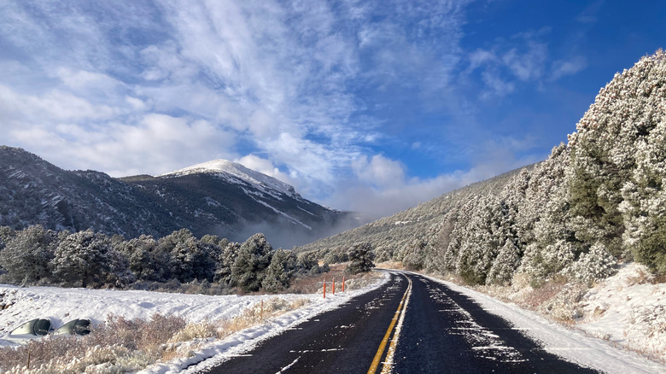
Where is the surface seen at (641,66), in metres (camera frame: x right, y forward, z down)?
(13.21, 14.35, -5.17)

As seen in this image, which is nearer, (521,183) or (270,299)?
(270,299)

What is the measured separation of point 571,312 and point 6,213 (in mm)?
90669

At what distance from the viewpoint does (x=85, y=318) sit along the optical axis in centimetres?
2000

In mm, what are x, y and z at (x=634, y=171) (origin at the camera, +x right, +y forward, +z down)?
(10930, 12141, -572)

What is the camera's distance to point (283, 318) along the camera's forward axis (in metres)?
13.8

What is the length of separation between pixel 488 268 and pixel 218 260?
44315mm

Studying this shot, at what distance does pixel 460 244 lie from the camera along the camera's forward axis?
134 ft

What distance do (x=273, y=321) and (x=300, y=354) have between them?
5.54 metres

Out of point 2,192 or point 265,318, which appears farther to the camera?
point 2,192

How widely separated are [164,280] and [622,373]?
161ft

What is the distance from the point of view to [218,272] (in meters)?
50.1

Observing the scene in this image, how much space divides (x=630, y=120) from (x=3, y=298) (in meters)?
38.9

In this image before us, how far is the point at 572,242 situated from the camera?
17328 mm

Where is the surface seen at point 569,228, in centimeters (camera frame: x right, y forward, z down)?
(1220, 1727, 213)

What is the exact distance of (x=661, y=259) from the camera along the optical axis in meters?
11.2

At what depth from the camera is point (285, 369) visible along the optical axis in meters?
6.57

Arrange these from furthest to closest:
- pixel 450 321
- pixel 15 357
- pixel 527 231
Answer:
pixel 527 231 → pixel 450 321 → pixel 15 357

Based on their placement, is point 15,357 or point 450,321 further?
point 450,321

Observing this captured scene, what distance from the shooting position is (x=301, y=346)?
28.3 ft

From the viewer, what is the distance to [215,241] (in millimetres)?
74000

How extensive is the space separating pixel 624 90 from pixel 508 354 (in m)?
14.1

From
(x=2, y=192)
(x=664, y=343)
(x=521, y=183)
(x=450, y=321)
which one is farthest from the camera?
(x=2, y=192)
